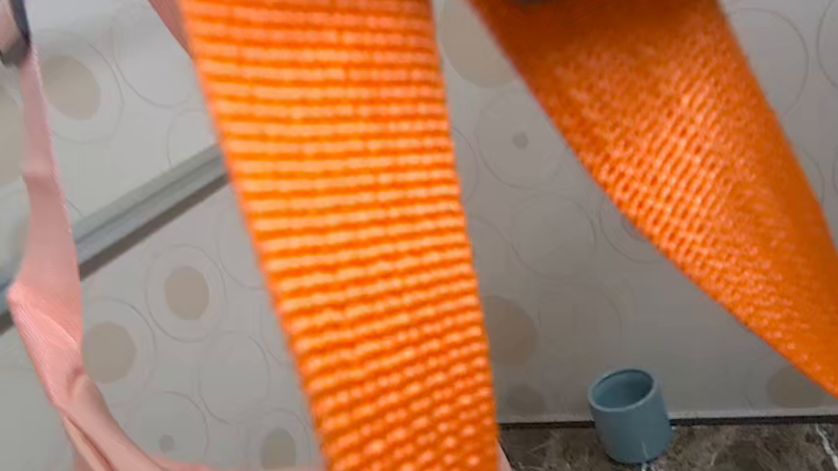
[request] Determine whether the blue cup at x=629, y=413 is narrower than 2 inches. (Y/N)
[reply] N
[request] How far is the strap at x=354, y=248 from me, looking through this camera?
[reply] 6.5 centimetres
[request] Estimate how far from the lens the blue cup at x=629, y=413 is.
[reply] 66.0 centimetres
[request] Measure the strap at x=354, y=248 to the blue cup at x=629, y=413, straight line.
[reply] 63.5 centimetres
